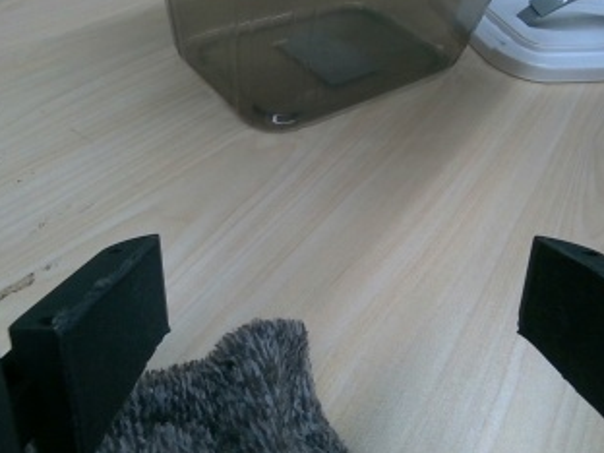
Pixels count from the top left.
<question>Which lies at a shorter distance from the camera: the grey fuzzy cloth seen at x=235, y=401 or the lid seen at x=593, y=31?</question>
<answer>The grey fuzzy cloth</answer>
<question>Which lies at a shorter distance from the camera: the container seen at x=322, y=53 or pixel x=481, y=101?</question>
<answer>The container seen at x=322, y=53</answer>
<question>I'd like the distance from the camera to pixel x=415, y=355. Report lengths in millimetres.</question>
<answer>173 mm</answer>
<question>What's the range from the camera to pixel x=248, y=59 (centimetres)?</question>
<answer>22.3 cm</answer>
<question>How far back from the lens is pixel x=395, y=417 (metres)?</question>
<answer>0.157 m</answer>
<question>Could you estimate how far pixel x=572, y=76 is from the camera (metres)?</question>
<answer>0.334 m</answer>
